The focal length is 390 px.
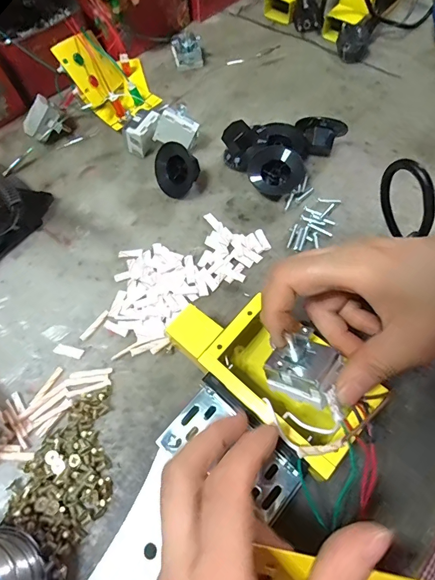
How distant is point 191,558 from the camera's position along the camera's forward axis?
0.504 feet

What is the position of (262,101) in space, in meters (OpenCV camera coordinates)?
(0.050, -0.210, 0.427)

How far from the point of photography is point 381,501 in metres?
0.244

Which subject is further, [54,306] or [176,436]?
[54,306]

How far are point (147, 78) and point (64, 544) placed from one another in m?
0.457

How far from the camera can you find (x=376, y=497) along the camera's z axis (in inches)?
9.64

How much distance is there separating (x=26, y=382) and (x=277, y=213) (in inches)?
9.62

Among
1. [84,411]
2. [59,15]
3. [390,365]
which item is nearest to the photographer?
[390,365]

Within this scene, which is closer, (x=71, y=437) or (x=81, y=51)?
(x=71, y=437)

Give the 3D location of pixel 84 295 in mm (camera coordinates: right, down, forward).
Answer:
(-109, 4, 318)

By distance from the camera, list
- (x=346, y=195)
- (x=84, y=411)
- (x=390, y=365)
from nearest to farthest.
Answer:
1. (x=390, y=365)
2. (x=84, y=411)
3. (x=346, y=195)

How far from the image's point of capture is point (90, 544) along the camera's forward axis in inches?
9.41

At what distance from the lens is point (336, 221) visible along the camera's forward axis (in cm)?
34.5

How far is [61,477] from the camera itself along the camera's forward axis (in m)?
0.249

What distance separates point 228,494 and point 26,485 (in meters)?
0.155

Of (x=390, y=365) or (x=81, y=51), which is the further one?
(x=81, y=51)

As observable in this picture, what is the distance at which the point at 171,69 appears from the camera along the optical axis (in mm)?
456

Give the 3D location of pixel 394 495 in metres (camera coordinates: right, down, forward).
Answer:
(0.107, 0.124, 0.246)

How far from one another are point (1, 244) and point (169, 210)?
150 millimetres

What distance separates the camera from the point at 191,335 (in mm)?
256

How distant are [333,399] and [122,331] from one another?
161mm

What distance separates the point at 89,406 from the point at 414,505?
0.701 feet

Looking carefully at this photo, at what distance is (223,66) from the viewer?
0.450m
